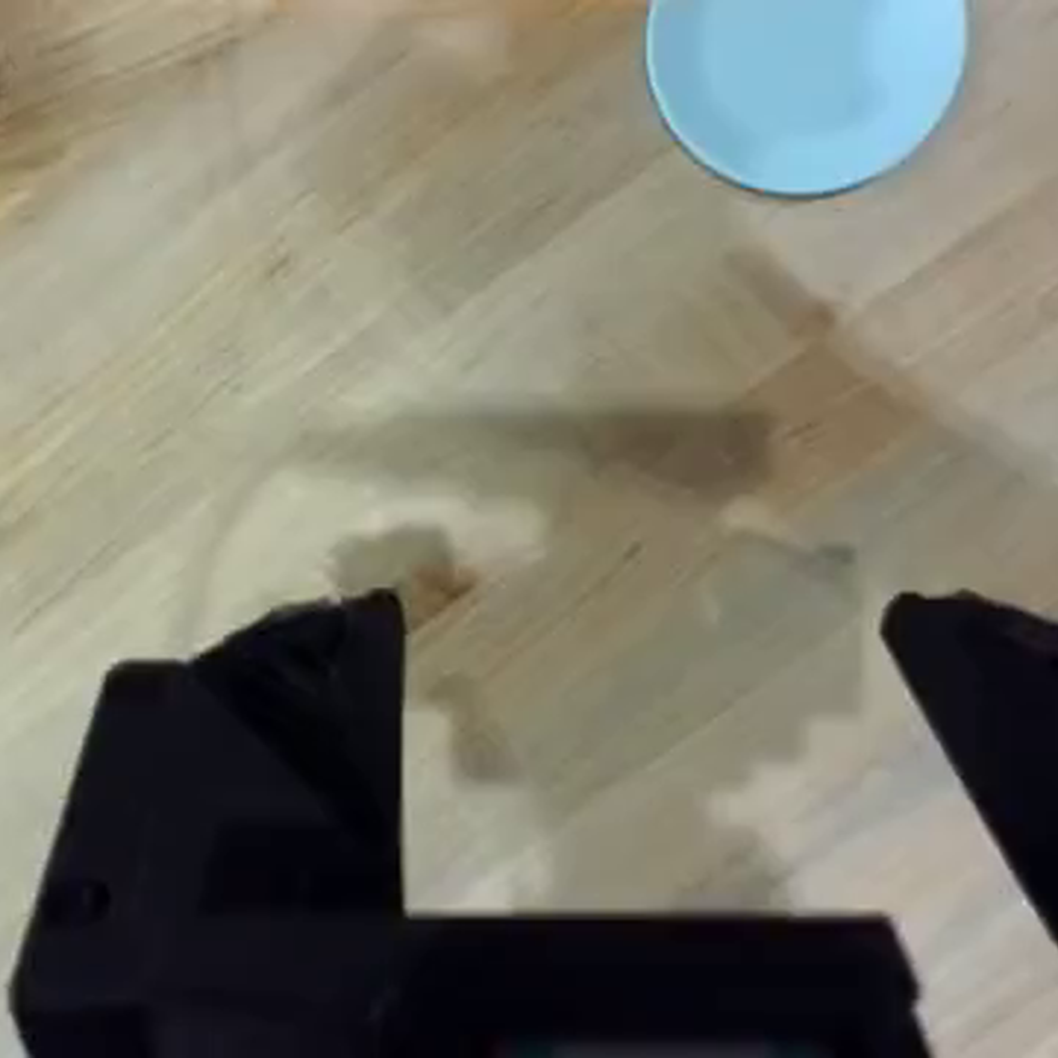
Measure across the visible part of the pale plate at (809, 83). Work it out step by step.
Real size ≈ 10.7 cm
Opposite edges: (653, 98), (953, 98)
Size in pixels = 953 - 653 = 300 px
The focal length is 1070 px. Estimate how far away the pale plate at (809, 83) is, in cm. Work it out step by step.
Depth = focal length × real size / size in pixels = 1070 × 10.7 / 300 = 38.2 cm
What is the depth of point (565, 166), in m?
0.409
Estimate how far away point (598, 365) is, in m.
0.407
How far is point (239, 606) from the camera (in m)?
0.417
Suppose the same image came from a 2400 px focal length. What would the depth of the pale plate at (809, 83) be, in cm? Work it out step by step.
Depth = focal length × real size / size in pixels = 2400 × 10.7 / 300 = 85.6 cm
